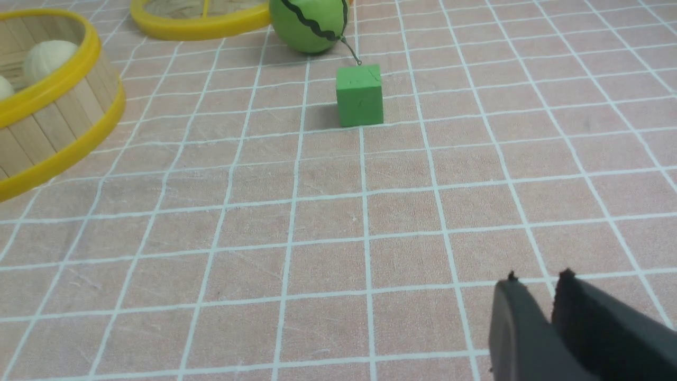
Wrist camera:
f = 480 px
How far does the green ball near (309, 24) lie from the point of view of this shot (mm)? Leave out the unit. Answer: 439
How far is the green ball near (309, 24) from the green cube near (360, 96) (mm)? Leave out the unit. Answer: 118
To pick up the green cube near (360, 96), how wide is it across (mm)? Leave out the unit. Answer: 35
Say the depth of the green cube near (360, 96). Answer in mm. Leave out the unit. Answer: 365
